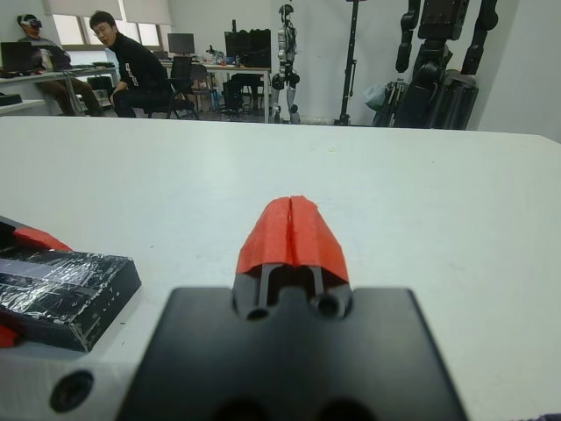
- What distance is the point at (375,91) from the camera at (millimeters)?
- 2158mm
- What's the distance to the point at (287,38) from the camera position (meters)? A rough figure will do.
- 1.91m
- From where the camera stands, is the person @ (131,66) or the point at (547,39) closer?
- the point at (547,39)
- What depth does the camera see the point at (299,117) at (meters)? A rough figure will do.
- 2.31m
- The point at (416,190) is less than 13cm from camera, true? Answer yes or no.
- no
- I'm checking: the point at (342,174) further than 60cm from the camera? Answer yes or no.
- no
